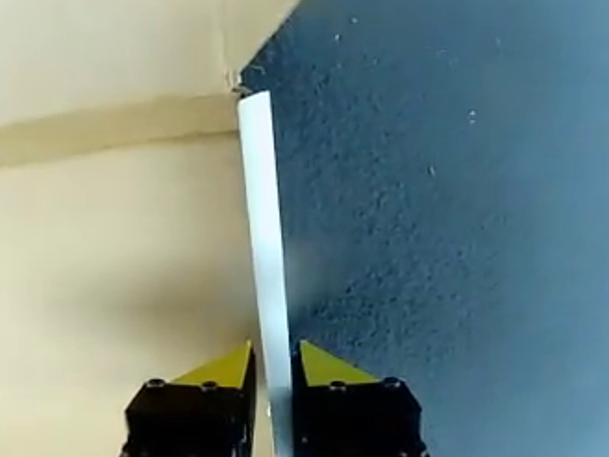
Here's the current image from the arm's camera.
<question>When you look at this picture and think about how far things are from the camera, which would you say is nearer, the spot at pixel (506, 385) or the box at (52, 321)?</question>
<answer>The closer one is the box at (52, 321).</answer>
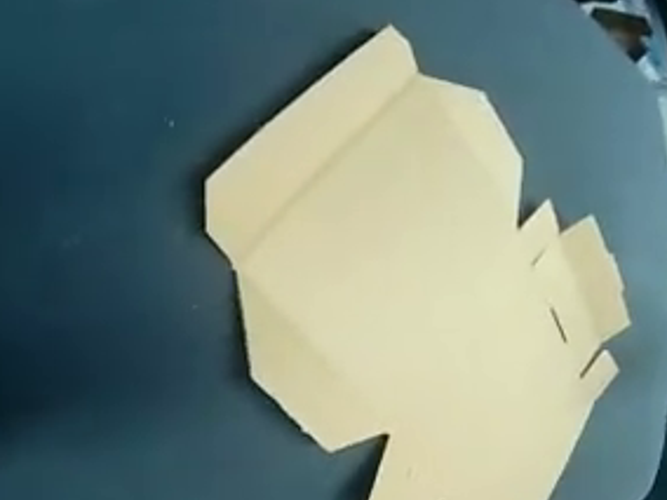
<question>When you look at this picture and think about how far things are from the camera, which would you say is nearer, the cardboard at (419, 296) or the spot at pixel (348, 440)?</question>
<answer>The closer one is the spot at pixel (348, 440).</answer>
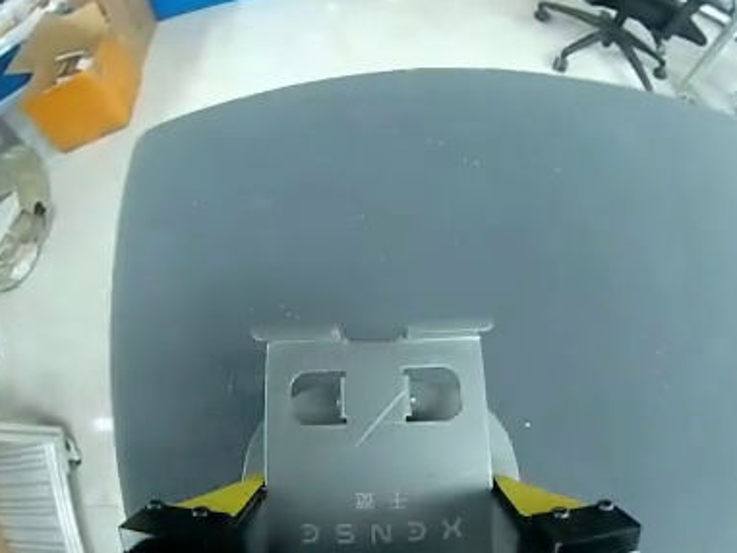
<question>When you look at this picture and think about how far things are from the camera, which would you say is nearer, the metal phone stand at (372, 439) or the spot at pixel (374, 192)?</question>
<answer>The closer one is the metal phone stand at (372, 439).</answer>
